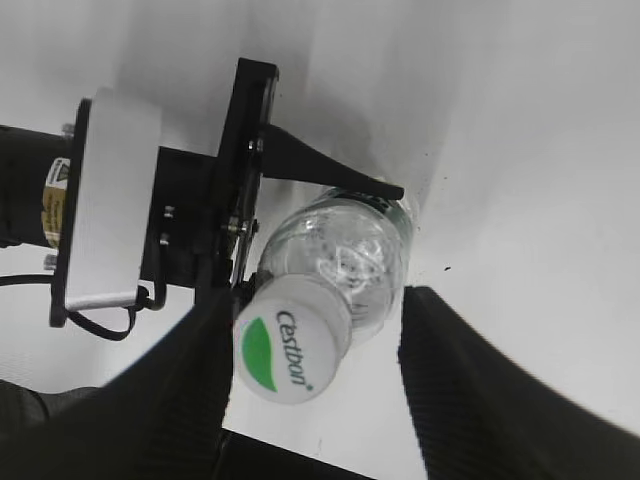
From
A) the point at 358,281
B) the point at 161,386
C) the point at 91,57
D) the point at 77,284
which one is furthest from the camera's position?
the point at 91,57

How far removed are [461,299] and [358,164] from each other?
0.101 metres

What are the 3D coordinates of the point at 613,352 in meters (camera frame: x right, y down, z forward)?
(0.164, 0.074, 0.279)

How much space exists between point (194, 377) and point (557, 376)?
0.265 meters

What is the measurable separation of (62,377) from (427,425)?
37.3 centimetres

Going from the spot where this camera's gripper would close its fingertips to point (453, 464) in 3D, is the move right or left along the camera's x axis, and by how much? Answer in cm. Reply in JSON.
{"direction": "right", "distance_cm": 2.3}

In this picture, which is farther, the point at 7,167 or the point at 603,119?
the point at 603,119

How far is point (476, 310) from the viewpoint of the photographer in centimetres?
29.3

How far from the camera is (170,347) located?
0.089 metres

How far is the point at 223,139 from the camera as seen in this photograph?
0.217m

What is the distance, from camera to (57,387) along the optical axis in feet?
1.285

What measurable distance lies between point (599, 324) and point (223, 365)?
0.245 metres

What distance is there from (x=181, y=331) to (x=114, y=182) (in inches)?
2.79

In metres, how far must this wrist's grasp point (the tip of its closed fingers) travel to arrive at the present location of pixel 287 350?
0.011

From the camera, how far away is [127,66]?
0.306 metres

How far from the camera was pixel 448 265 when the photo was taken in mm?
290

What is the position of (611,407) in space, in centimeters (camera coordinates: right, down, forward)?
(16.8, 10.8, 28.7)

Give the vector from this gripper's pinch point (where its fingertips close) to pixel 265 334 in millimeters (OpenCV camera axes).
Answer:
(-13, 3, 3)

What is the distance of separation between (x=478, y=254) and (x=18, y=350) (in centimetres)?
35.6

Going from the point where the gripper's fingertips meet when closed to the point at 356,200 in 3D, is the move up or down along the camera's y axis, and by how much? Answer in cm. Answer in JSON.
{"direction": "up", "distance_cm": 3.4}

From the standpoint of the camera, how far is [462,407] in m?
0.078

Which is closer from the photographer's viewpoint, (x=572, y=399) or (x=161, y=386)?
(x=161, y=386)

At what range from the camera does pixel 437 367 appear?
91 millimetres

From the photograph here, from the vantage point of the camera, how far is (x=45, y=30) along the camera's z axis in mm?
314

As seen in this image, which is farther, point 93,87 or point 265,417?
point 265,417

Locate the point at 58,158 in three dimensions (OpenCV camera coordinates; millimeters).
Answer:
(-115, -27, 216)

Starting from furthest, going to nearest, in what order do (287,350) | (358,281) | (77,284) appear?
(358,281) > (77,284) > (287,350)
